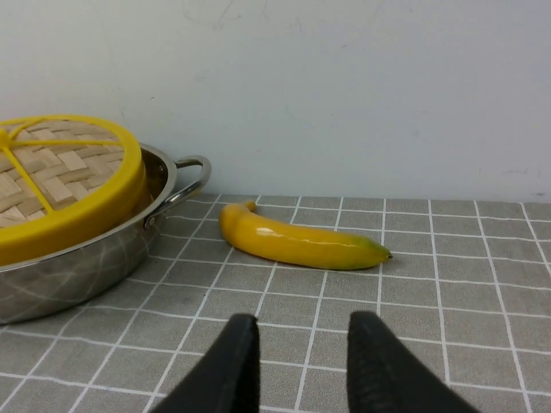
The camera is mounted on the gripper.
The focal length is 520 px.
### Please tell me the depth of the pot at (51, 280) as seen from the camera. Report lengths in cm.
Around 39.3 cm

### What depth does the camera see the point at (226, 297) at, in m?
Around 0.442 m

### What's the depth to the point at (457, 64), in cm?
Around 51.5 cm

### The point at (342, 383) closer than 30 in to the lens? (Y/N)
Y

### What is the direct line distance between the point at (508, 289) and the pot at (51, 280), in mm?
Around 363 mm

